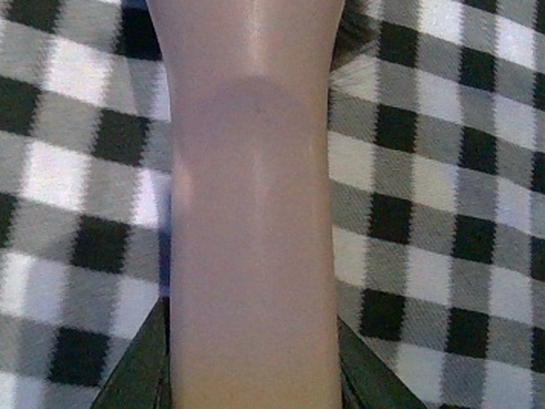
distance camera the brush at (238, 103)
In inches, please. about 3.4 in
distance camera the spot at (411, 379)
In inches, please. about 5.3 in
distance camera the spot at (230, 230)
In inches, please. about 3.3 in
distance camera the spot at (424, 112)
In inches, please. about 5.6 in
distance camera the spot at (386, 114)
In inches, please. about 5.4 in
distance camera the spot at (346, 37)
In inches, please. about 5.3 in
